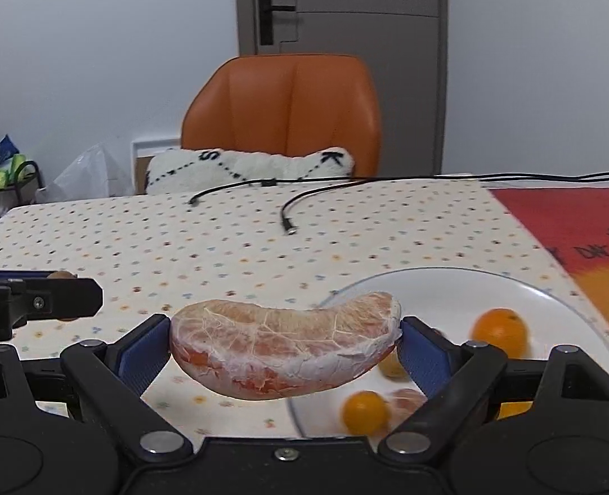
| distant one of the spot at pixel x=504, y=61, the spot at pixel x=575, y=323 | the spot at pixel x=504, y=61 |
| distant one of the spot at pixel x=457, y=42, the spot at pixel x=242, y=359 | the spot at pixel x=457, y=42 |
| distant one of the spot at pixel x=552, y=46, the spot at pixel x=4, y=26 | the spot at pixel x=4, y=26 |
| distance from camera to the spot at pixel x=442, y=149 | 180.7 cm |
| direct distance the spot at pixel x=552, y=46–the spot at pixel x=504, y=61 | 27.7 cm |
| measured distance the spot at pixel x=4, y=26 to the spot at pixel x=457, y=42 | 199.4 cm |
